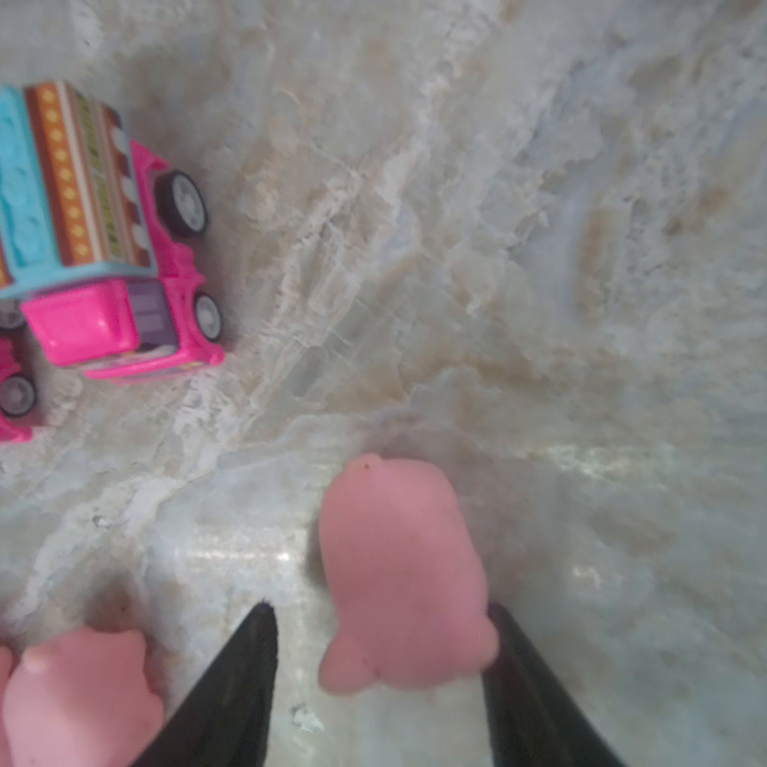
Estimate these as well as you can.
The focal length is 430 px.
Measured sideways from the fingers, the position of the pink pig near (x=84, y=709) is 7 centimetres left.
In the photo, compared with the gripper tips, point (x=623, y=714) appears lower.
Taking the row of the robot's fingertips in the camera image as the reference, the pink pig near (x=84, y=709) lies below it.
